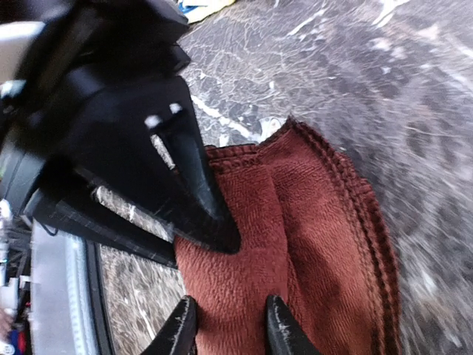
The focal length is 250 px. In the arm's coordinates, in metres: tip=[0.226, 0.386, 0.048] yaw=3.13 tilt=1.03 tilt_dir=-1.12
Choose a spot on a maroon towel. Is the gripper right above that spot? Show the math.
Maroon towel: at (318, 251)
Where the gripper would land: (230, 306)
Error right in the picture ≈ 0.031 m
Error up in the picture ≈ 0.021 m
Picture right, in the arm's axes = (cos(yaw), sin(yaw)) = (cos(3.13), sin(3.13)) = (-1.000, 0.012)
Picture up, in the arm's axes = (-sin(yaw), cos(yaw)) = (-0.012, -1.000)
Move = error right × picture right + error up × picture up = 0.031 × (-1.000, 0.012) + 0.021 × (-0.012, -1.000) = (-0.031, -0.021) m
Target = tip + move = (0.226, 0.386) + (-0.031, -0.021) = (0.195, 0.365) m
Length of the move = √((-0.031)² + (-0.021)²) = 0.037 m
Lined up (within 0.02 m)? 0.037 ≥ 0.02, so no
